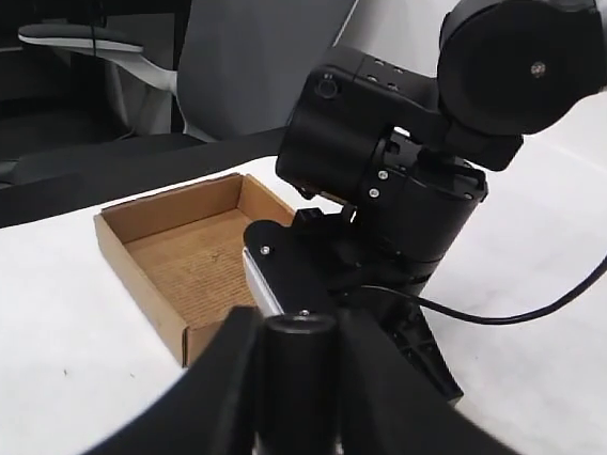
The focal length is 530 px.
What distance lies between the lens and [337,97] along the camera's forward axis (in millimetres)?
250

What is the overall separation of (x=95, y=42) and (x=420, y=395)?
1214 millimetres

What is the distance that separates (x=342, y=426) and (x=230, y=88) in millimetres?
1038

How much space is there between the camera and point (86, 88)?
211.0 cm

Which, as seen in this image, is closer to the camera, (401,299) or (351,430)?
(351,430)

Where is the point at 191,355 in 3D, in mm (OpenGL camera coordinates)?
(-77, -88, -369)

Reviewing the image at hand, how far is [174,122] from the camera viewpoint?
4.750ft

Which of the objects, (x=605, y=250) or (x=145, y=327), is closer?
(x=145, y=327)

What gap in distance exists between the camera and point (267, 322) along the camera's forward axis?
10.7 centimetres

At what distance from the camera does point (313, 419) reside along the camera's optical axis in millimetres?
106

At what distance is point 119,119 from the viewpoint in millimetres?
1959

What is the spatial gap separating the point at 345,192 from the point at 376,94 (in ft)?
0.169

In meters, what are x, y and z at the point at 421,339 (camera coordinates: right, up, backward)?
(0.067, -0.063, -0.305)

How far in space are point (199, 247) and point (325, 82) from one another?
10.46 inches

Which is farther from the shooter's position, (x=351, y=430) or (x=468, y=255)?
(x=468, y=255)

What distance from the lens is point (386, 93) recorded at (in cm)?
24.6

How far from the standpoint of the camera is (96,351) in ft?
1.221

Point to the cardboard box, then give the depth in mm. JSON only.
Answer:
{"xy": [170, 208], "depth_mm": 484}
